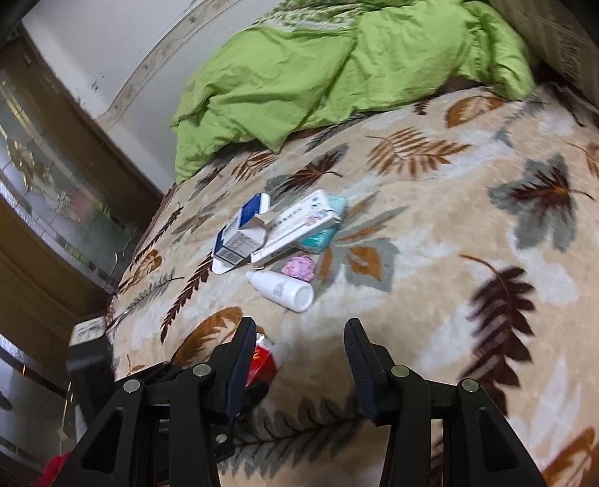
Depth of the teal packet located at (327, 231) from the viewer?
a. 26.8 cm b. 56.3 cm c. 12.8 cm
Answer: a
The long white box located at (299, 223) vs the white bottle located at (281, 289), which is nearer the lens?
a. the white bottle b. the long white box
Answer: a
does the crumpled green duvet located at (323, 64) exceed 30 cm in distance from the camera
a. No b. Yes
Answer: b
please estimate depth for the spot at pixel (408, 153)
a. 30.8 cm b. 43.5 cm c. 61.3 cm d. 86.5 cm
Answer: a
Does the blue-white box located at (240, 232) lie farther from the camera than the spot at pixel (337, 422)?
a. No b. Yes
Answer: b
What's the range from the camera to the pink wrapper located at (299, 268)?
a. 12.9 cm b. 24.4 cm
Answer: b
